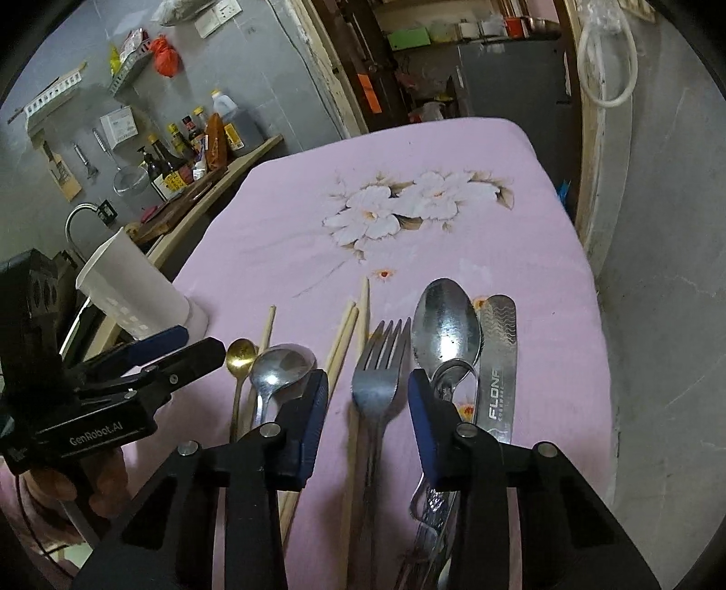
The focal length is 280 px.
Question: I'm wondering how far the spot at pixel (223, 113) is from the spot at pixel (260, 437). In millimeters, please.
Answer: 912 millimeters.

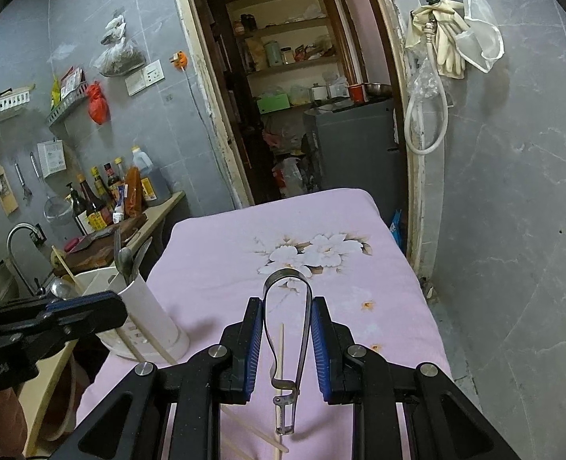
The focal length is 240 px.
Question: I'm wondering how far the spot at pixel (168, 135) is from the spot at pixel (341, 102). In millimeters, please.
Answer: 995 millimeters.

